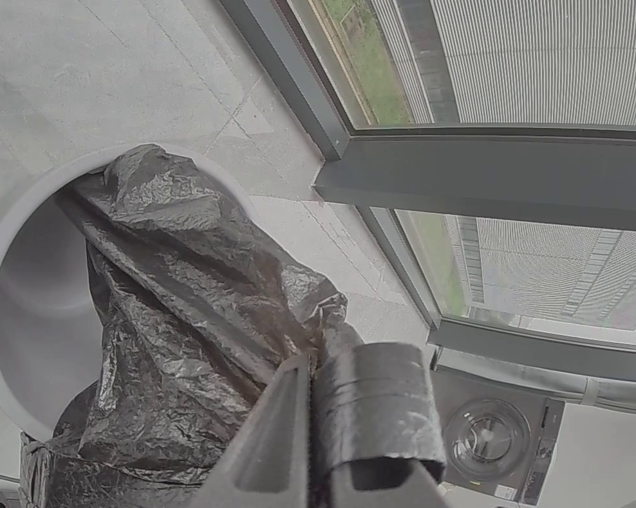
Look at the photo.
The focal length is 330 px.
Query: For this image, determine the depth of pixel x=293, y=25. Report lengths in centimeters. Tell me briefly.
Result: Relative to the camera, pixel x=293, y=25 sits at a depth of 51.1 cm.
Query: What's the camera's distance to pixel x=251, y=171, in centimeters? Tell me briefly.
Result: The distance from the camera to pixel x=251, y=171 is 57.8 cm.
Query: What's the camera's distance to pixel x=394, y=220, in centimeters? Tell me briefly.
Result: From the viewpoint of this photo, pixel x=394, y=220 is 102.7 cm away.
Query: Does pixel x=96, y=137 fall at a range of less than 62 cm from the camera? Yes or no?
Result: Yes
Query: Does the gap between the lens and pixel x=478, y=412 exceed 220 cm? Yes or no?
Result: No
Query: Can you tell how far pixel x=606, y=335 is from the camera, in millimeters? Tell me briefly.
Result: Seen from the camera, pixel x=606, y=335 lies at a depth of 1349 mm.
